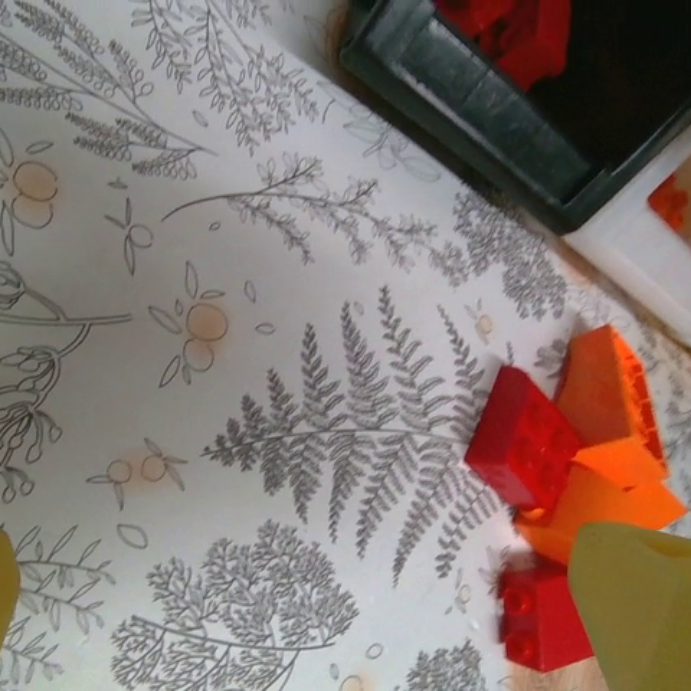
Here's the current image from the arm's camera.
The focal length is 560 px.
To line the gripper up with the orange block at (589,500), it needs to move 11.6cm right.
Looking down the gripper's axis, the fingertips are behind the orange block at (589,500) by 9.8cm.
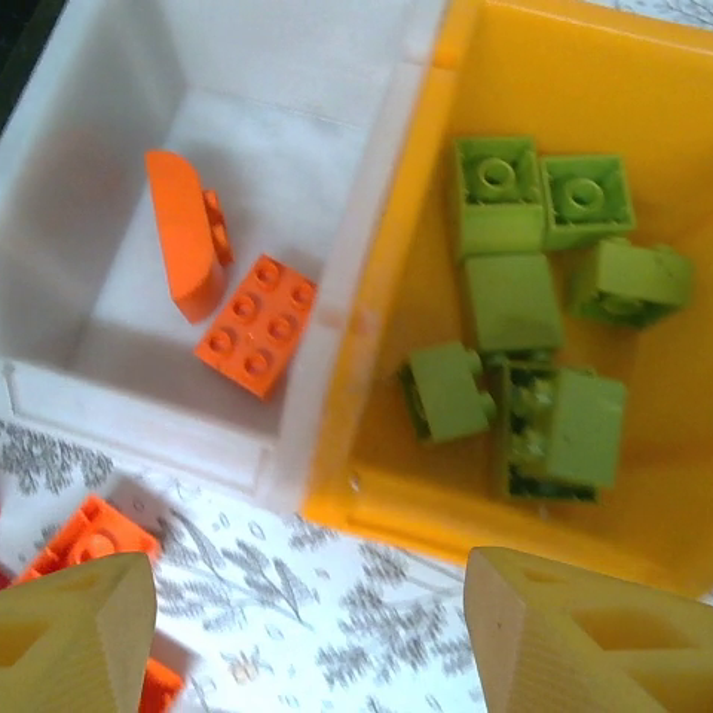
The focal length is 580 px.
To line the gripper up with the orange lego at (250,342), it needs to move 2.0cm left.
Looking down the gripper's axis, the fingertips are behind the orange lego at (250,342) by 12.9cm.
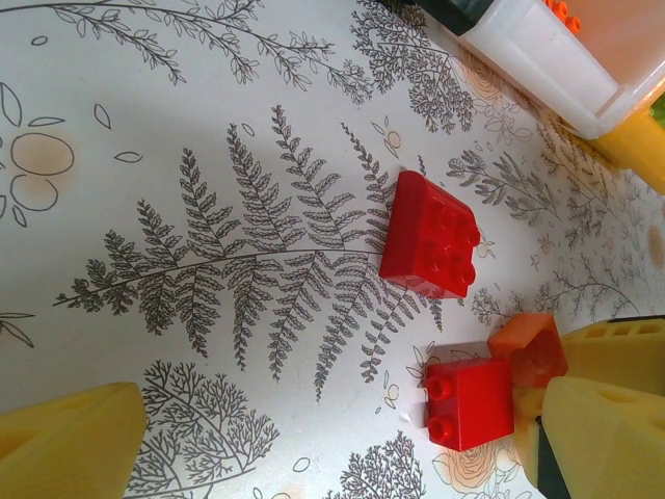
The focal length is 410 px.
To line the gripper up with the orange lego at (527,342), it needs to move 8.5cm right.
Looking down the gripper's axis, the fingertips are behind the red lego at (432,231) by 7.2cm.
